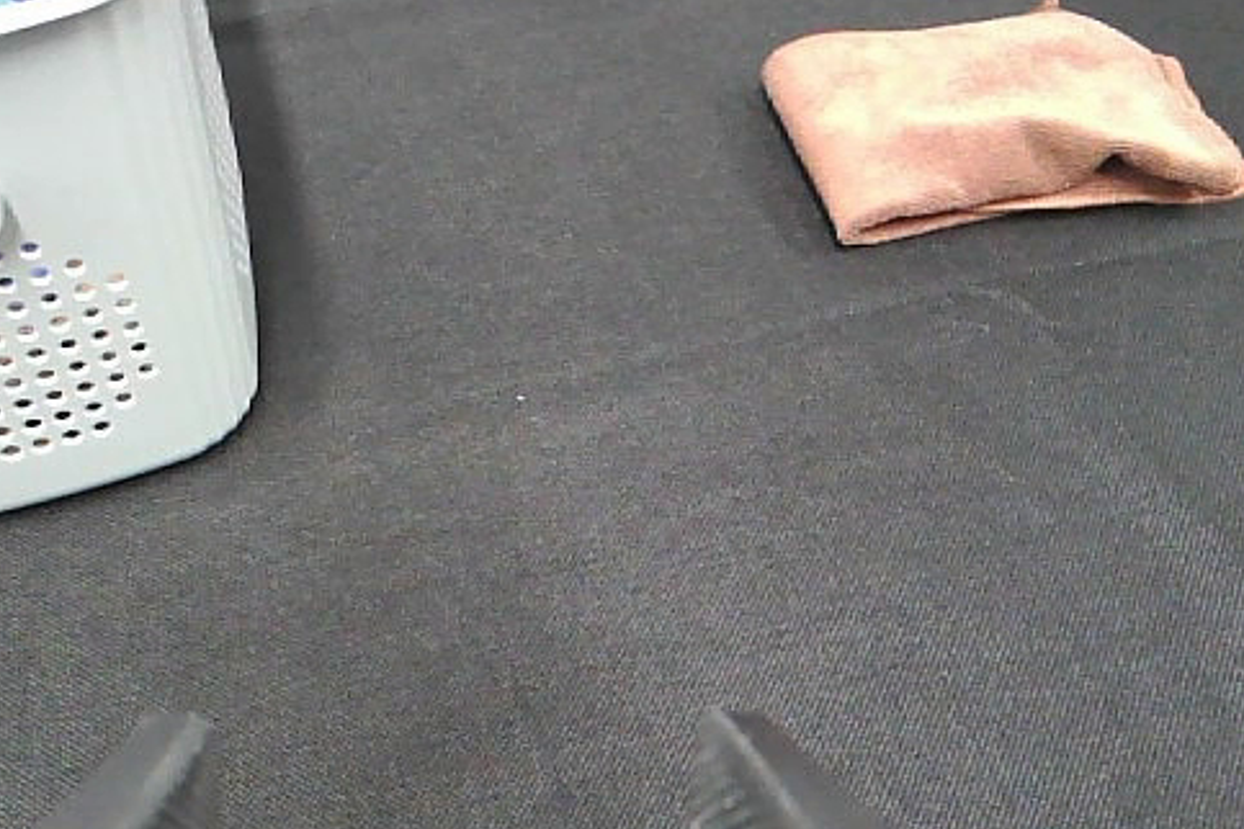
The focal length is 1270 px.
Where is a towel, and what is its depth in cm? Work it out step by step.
Position in the image: (925, 130)
Edge pixels: (791, 140), (1190, 91)
Apparent size = √((1190 − 791)² + (140 − 91)²) = 402 px
Real size ≈ 17.8 cm
Distance = focal length × real size ÷ apparent size = 1270 × 17.8 ÷ 402 = 56.2 cm
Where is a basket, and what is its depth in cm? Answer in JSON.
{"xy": [37, 353], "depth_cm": 40.5}
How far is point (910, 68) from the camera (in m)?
0.57
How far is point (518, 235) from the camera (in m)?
0.55
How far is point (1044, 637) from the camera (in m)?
0.41
